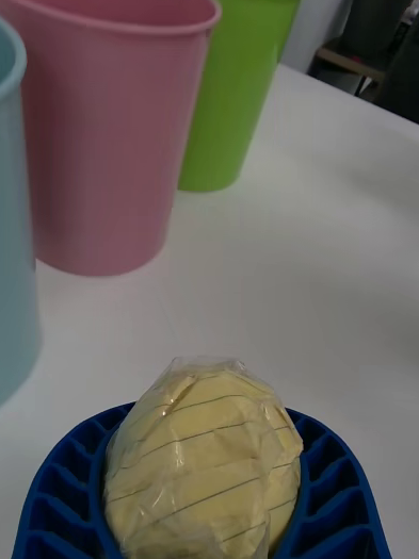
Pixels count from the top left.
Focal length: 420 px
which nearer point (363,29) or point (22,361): point (22,361)
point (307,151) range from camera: 64.8 cm
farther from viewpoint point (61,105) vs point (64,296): point (64,296)
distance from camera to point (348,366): 37.9 cm
